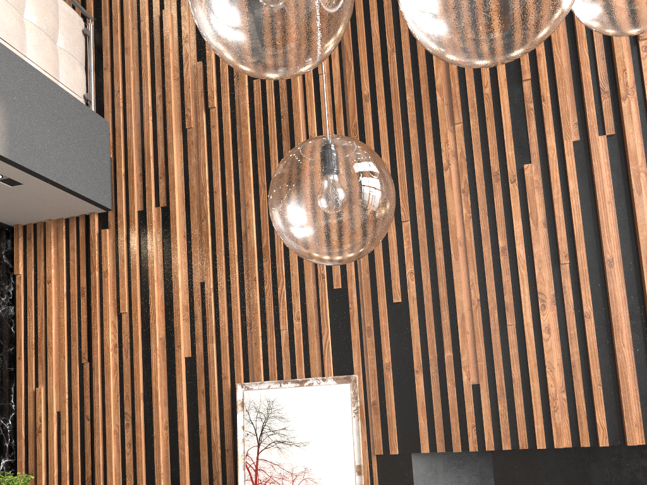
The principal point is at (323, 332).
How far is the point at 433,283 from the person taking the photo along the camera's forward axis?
3.08 meters

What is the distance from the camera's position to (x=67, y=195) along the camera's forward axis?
333 cm

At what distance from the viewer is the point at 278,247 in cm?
331

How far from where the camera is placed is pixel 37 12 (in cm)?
322

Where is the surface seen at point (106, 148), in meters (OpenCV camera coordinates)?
(-1.42, -1.21, 3.63)

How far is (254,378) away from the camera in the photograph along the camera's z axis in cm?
328

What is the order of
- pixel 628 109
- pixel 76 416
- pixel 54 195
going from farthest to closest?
pixel 76 416 → pixel 54 195 → pixel 628 109

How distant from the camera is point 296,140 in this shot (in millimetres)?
3316

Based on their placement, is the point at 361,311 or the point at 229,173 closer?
the point at 361,311

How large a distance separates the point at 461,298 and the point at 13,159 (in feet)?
8.03

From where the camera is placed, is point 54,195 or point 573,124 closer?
point 573,124

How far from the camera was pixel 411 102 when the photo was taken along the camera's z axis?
3.19 m

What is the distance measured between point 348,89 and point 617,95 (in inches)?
57.7

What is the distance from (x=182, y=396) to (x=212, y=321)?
49 cm

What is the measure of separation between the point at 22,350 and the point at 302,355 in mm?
1954

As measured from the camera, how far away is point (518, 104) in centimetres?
305

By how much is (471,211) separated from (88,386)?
2593mm

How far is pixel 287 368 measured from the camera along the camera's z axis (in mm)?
3236

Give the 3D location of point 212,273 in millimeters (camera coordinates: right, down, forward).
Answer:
(-685, -367, 3419)

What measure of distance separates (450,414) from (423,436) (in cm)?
19

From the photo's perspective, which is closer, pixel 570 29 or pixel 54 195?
pixel 570 29

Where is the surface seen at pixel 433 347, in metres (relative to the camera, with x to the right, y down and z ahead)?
(0.60, 0.08, 3.04)

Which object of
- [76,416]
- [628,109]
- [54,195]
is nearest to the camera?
[628,109]
